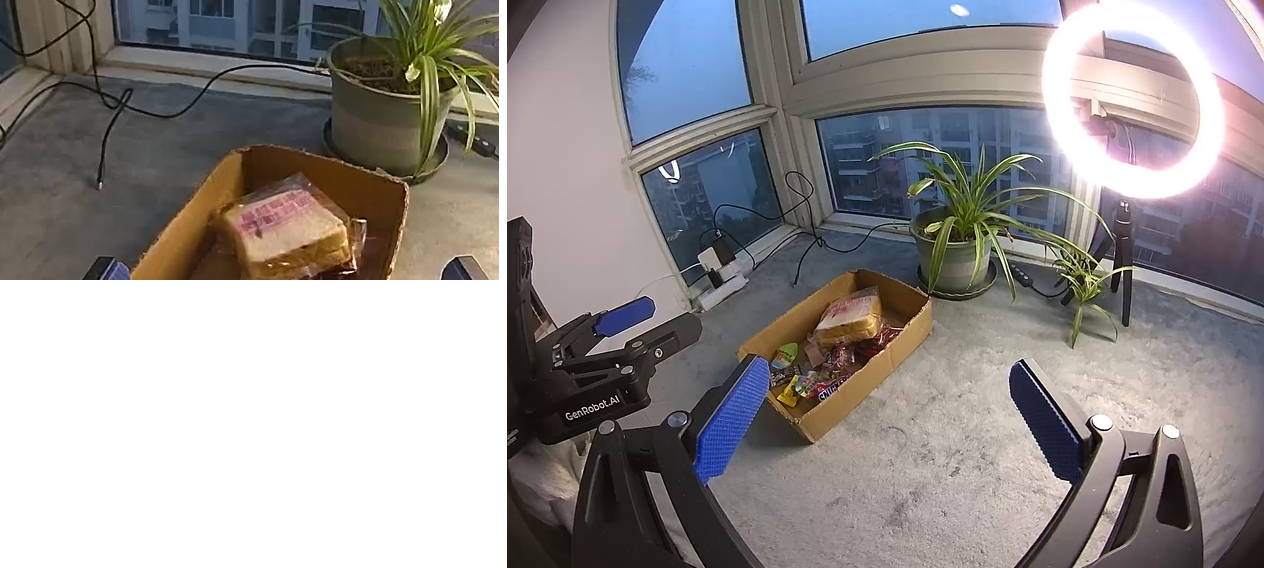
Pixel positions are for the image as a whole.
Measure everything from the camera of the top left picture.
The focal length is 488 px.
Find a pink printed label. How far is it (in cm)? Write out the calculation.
Location: (271, 215)
Edges: (240, 228), (309, 193)
Span in pixels = sqrt((309 - 240)^2 + (228 - 193)^2) = 77 px
Physical span: about 6.5 cm
Depth = focal length * physical span / span in pixels = 488 * 6.5 / 77 = 41.2 cm
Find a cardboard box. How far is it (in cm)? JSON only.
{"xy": [168, 240], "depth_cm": 37.2}
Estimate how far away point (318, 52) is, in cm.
71.2
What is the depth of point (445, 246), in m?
0.45
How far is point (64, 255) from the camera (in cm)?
41.6
